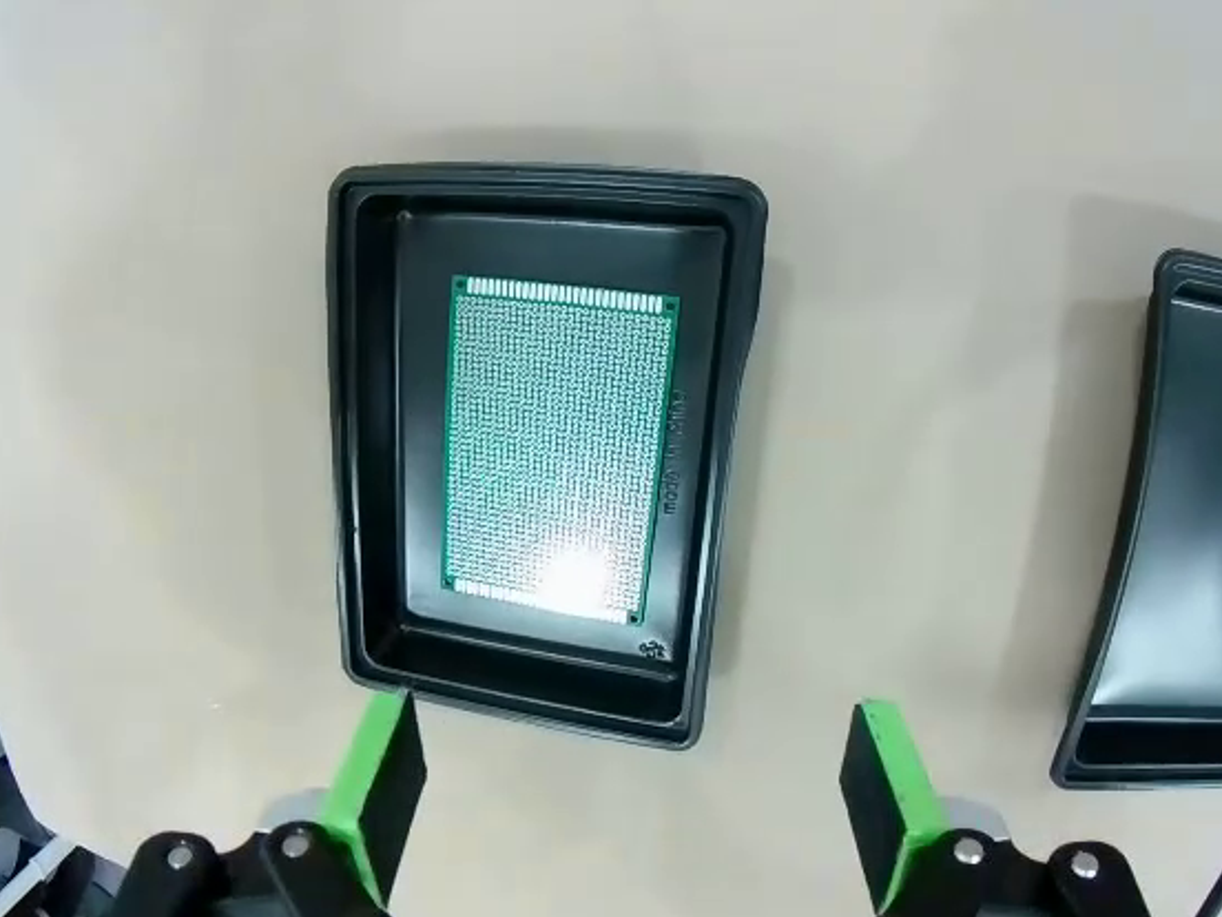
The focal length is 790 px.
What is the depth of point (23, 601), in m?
0.364
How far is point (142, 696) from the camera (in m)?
0.360
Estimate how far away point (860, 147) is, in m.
0.227
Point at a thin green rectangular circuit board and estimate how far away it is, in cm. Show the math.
Pixel: (561, 368)
Edges: (533, 605), (566, 285)
Size in the image = √((566 − 533)² + (605 − 285)²) = 322 px
Real size ≈ 11.8 cm
Depth = focal length × real size ÷ size in the image = 790 × 11.8 ÷ 322 = 29.0 cm
